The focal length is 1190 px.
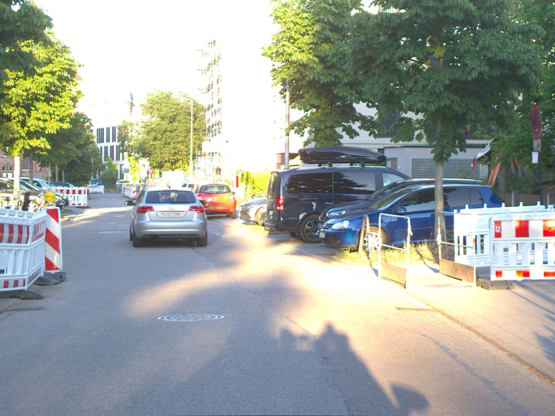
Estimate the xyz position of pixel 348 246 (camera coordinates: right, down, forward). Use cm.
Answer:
(148, 81, 2496)

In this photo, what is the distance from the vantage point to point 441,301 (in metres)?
16.2

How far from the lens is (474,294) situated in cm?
1704

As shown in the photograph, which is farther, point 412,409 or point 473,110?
point 473,110

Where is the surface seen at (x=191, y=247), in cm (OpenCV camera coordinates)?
(-194, 89, 2674)

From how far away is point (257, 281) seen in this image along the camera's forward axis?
18734 millimetres

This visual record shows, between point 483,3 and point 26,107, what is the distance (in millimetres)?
24558

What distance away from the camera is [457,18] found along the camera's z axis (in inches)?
881

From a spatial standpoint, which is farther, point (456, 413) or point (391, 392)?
point (391, 392)

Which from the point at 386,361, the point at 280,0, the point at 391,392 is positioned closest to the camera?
the point at 391,392

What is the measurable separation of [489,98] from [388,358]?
1363cm

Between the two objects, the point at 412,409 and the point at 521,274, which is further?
the point at 521,274

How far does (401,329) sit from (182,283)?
19.8 feet

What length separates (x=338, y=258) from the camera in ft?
79.6

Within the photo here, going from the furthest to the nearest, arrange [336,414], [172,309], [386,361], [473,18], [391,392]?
[473,18] > [172,309] > [386,361] > [391,392] > [336,414]

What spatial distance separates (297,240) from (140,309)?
16.0 metres

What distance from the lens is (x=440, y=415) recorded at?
813 cm

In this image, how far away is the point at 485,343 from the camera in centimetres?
1215

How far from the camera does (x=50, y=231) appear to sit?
19.3 metres

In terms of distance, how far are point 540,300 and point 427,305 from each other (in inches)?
60.7

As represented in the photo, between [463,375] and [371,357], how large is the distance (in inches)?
43.8

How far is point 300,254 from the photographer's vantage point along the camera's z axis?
25.3 metres

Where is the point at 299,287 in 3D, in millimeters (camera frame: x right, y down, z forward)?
(334, 1190, 17848)
